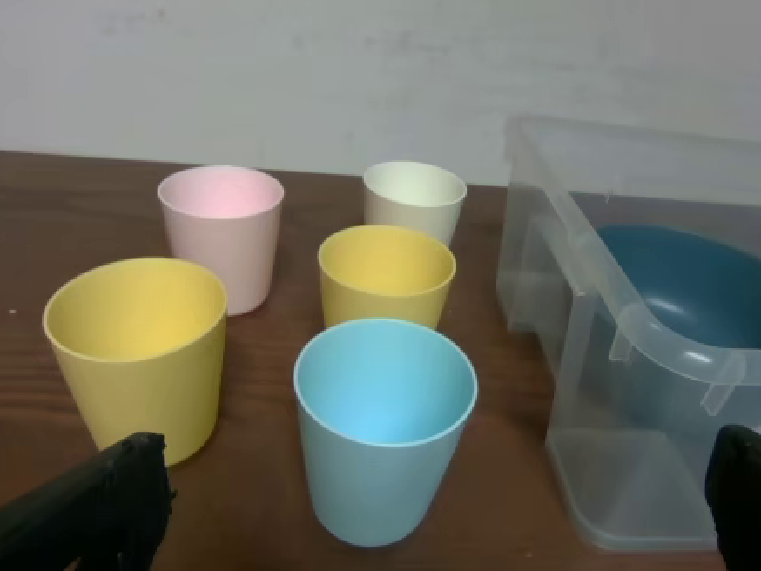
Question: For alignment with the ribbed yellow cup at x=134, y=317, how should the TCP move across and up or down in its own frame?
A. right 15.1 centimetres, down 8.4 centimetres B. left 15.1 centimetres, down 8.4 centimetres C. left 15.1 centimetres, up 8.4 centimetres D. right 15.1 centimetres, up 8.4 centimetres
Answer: B

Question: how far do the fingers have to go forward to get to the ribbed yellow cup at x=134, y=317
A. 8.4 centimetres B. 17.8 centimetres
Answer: B

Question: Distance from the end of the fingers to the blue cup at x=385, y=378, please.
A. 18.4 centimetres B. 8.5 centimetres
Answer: A

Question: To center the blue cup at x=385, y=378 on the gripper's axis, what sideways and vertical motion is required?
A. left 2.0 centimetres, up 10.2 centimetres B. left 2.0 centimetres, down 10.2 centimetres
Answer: B

